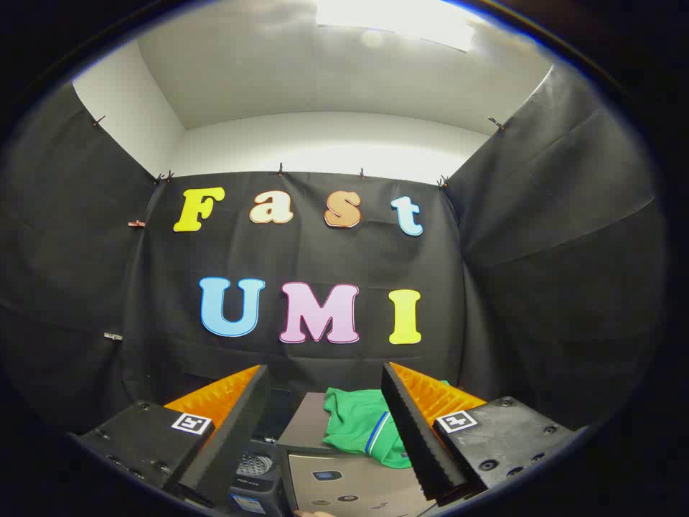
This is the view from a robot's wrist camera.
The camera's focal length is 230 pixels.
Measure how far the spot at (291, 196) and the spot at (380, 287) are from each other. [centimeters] distance from the spot at (291, 196) to the spot at (380, 287) is roughly 74.4 centimeters
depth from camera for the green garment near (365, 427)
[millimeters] The z-distance from the camera to the green garment near (365, 427) is 320 millimeters.
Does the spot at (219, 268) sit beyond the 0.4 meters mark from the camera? Yes
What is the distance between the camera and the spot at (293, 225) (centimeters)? Looking through the camera, the spot at (293, 225) is about 117.5 centimeters away.
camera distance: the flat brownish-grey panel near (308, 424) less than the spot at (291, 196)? Yes
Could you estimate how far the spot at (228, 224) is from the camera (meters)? From the lens, the spot at (228, 224) is about 1.114 meters away.
